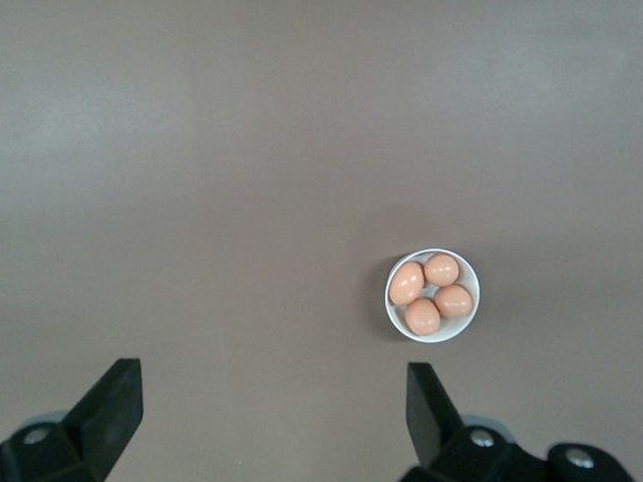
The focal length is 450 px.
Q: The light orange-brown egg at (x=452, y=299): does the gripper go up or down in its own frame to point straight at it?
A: Down.
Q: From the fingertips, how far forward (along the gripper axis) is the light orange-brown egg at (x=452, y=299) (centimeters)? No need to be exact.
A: 38 cm.
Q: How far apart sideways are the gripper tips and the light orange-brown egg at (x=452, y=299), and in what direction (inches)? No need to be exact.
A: 8 in to the right.
